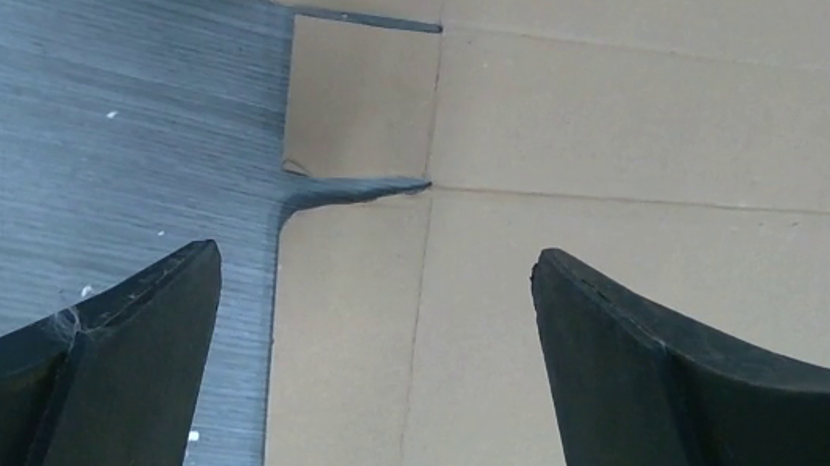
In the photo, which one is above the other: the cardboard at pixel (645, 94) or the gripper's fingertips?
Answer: In the photo, the cardboard at pixel (645, 94) is above the gripper's fingertips.
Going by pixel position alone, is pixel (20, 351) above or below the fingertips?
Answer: Pixel (20, 351) appears below the fingertips in the photo.
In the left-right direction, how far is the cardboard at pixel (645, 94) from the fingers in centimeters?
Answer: For the cardboard at pixel (645, 94): 11 centimeters to the right.
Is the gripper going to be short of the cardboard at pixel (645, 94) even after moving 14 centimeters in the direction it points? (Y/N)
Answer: N
